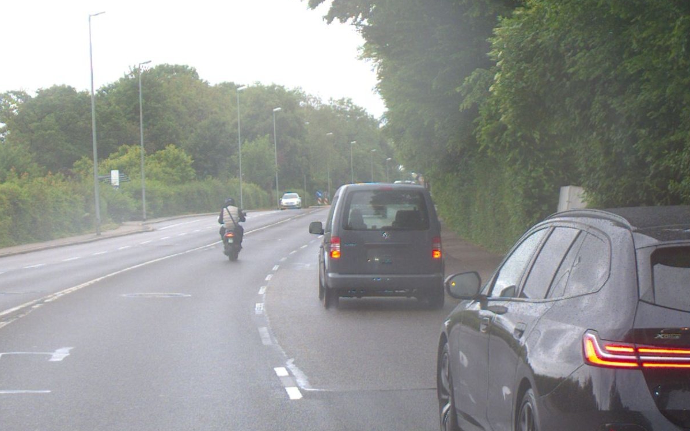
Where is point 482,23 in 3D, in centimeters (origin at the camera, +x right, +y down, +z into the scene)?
(324, -449, 4680)

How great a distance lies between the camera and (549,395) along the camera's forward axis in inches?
297

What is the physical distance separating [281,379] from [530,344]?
9110 millimetres

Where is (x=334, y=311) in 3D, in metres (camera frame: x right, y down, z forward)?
(-0.14, 1.28, 26.53)

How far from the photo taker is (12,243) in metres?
68.9

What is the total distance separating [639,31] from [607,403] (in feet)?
62.0

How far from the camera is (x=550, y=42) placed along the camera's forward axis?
29493mm

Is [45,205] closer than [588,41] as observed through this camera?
No

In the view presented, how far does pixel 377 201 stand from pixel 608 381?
2014 cm

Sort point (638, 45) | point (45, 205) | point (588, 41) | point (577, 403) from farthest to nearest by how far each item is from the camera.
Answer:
point (45, 205)
point (588, 41)
point (638, 45)
point (577, 403)

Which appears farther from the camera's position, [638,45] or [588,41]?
[588,41]

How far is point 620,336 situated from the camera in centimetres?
763

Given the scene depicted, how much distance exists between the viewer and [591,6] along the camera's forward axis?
85.7 feet

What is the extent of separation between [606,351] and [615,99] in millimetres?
21056

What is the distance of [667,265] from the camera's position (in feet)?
24.9

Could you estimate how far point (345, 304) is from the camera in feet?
91.6

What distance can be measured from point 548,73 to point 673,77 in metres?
4.11

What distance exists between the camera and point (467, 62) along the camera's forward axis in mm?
46732

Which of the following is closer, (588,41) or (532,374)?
(532,374)

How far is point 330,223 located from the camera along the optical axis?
30312 mm

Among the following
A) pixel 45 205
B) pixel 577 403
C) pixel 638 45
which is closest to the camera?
pixel 577 403

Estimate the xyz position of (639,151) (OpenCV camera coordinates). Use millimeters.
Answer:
(4197, -912, 28420)

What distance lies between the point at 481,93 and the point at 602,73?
1990cm
